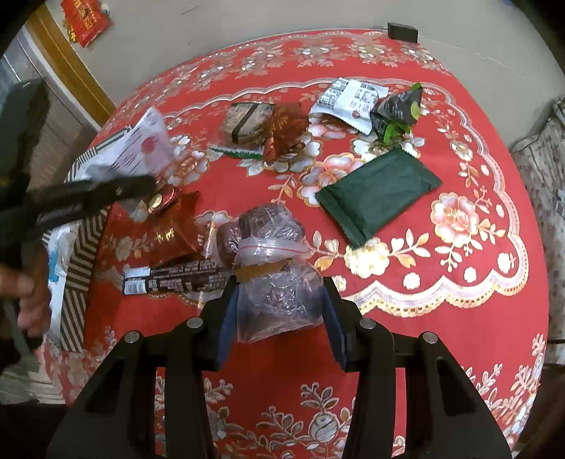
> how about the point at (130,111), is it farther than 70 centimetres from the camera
nope
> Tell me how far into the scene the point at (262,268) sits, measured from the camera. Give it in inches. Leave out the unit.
3.9
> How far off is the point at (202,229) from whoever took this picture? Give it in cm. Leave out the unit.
17.5
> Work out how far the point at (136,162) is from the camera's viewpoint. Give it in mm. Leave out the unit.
145
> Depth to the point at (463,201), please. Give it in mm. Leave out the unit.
131
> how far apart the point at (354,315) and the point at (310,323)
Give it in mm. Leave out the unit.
25
